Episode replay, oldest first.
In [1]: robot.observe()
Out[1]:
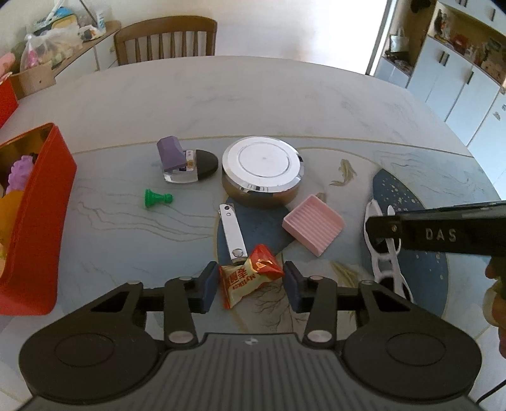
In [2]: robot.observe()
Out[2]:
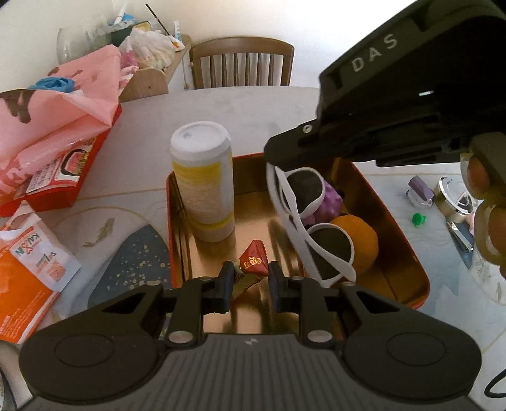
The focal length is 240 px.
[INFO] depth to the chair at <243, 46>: 33.4 inches
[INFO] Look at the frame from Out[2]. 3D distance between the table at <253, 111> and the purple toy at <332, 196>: 10.7 inches
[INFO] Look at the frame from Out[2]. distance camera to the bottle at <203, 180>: 6.3 inches
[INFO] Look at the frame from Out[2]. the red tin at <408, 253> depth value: 6.3 inches
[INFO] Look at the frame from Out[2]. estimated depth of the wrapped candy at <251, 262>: 5.8 inches
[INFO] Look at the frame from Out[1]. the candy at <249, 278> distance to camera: 5.8 inches
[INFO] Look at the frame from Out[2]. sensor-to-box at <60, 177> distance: 6.3 inches
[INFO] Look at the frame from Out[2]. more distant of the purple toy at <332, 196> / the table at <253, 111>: The table
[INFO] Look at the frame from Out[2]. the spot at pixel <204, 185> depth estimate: 6.5 inches
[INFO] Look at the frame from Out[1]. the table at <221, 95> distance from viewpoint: 12.7 inches
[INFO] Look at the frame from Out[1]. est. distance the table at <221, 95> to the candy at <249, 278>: 11.1 inches
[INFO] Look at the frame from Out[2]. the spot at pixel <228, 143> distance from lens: 6.2 inches
